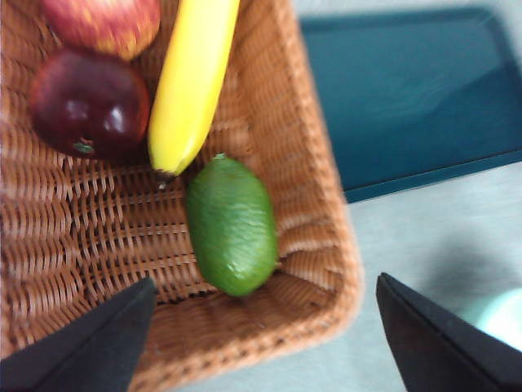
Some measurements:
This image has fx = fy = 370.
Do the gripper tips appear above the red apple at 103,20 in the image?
No
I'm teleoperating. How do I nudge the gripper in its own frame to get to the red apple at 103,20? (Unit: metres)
Left 0.092 m, up 0.090 m, forward 0.122 m
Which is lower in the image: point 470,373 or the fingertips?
Point 470,373
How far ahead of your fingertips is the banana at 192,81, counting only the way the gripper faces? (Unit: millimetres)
Roughly 132 mm
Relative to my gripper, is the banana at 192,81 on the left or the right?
Left
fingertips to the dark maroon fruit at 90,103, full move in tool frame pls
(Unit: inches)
Left 3.7 in, up 1.9 in, forward 3.8 in
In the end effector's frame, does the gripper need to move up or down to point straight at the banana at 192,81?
Up
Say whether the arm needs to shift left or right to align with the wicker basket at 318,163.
Right
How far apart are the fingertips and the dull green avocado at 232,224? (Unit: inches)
Roughly 3.4 in
